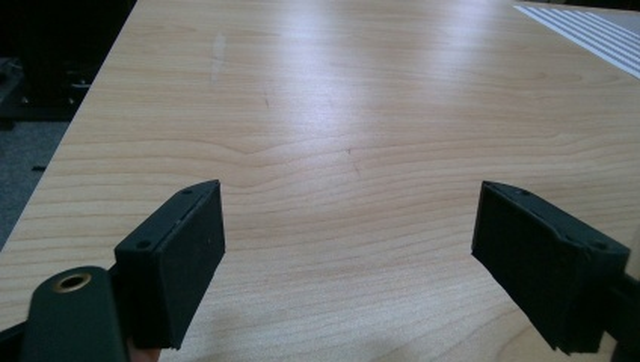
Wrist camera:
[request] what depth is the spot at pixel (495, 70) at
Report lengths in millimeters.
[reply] Approximately 302 mm
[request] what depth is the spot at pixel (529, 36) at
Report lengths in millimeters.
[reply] Approximately 388 mm
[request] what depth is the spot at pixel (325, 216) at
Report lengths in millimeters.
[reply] Approximately 154 mm
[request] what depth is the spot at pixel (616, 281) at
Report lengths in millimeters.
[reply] Approximately 61 mm
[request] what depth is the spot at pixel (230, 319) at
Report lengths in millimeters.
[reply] Approximately 116 mm
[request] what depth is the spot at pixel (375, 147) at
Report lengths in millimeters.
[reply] Approximately 195 mm
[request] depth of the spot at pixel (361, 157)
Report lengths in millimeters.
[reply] Approximately 187 mm
